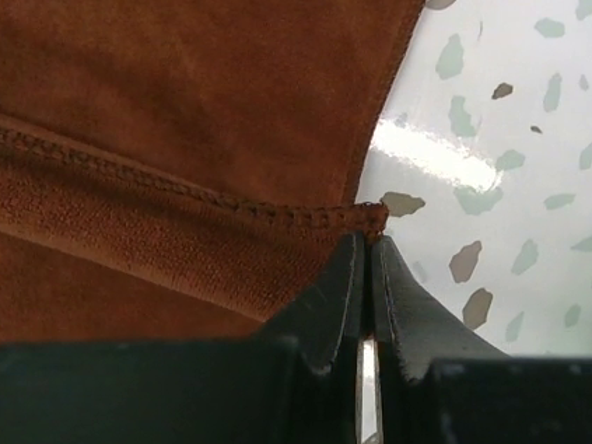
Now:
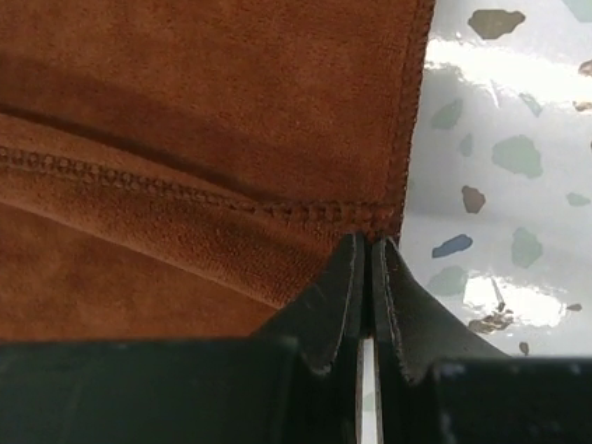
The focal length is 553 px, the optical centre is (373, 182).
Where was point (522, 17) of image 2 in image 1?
[423, 203]
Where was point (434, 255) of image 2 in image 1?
hidden
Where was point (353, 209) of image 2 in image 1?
moved
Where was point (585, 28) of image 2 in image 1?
[469, 219]
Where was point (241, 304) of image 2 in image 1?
hidden
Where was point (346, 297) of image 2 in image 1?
on the gripper
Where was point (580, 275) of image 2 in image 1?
hidden
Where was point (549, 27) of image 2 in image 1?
[442, 214]
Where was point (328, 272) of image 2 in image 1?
on the gripper
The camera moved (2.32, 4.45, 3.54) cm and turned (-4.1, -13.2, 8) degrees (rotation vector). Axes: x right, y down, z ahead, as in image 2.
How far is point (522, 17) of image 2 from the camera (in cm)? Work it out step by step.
In image 1: (423, 203)
Lens distortion: small
Corrected for the turn = (423, 203) rotated by (4.1, 13.2, -8) degrees = (556, 147)
Disparity in y = 147 - 17 = 130 px
Pixels from centre = 147 - 182 = -35 px
Depth = (focal length * move down - pixels from centre * move ahead) / disparity = (553 * 4.45 - (-35) * 3.54) / 130 = (2460.85 - (-123.9)) / 130 = 2584.75 / 130 = 19.9 cm
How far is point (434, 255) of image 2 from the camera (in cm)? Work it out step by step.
In image 1: hidden, so can't triangulate
Estimated depth ≈ 21.4 cm
